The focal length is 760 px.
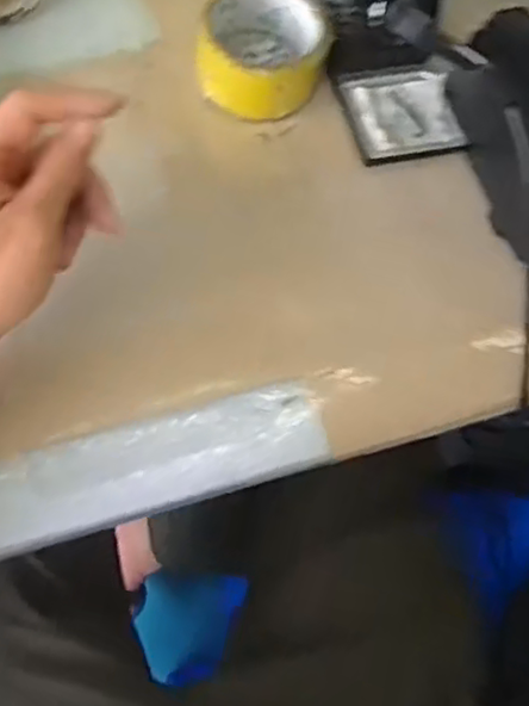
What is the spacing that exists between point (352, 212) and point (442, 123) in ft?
0.312

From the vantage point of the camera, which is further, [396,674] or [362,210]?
[396,674]

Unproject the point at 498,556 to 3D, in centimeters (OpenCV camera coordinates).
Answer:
(20.7, 18.1, 70.5)

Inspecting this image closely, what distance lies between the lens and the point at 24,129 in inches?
13.81

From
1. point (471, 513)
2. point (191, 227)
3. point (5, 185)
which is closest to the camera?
point (5, 185)

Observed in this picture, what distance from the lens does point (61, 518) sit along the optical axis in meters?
0.414

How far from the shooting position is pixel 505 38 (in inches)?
19.69

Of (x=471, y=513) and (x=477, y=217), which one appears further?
(x=471, y=513)

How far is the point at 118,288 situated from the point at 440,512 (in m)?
0.379

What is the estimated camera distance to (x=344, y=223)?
0.505 m

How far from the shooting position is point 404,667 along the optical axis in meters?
0.592

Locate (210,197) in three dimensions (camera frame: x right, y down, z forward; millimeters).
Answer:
(-36, -103, 498)

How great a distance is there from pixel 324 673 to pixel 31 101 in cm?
44.5

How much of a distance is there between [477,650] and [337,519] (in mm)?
150

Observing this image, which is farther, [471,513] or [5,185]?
[471,513]

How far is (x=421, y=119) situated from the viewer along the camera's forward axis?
53.1 centimetres

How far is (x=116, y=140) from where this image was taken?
498 mm

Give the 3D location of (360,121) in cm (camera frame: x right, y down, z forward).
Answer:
(6.5, -15.9, 52.6)

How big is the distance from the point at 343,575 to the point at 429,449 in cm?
15.4

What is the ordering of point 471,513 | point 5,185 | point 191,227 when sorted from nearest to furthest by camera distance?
point 5,185 → point 191,227 → point 471,513

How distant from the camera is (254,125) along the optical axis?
1.740 ft

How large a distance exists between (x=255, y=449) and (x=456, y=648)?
30.0cm

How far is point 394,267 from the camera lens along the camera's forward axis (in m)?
0.502
